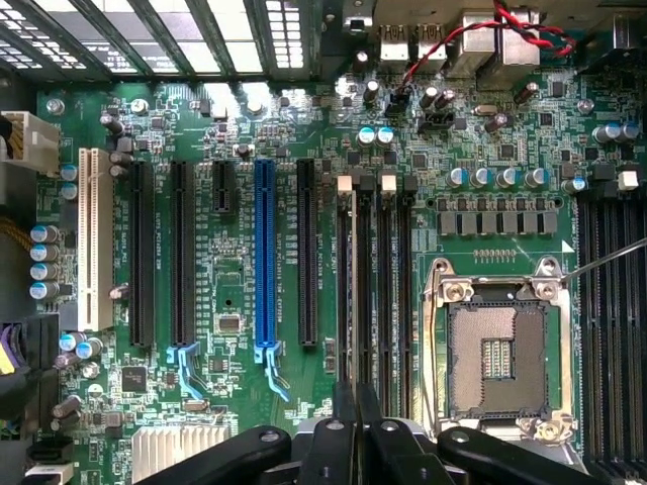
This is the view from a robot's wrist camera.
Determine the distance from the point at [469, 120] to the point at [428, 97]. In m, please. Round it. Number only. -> 0.03
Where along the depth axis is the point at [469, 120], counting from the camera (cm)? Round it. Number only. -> 20
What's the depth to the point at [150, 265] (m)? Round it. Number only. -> 0.20
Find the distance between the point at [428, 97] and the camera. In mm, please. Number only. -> 194
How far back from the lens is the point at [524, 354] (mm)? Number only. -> 200
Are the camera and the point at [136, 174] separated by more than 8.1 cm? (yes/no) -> yes
